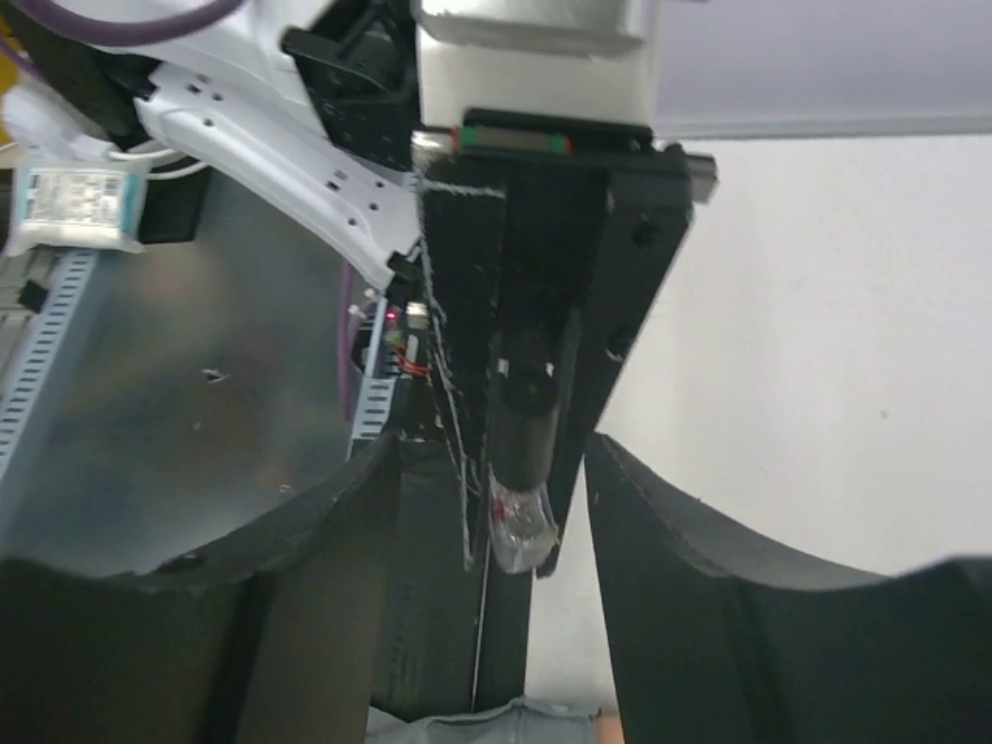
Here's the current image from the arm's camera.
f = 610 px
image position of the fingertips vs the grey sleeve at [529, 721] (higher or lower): higher
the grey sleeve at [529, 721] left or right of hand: right
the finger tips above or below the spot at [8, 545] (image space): above
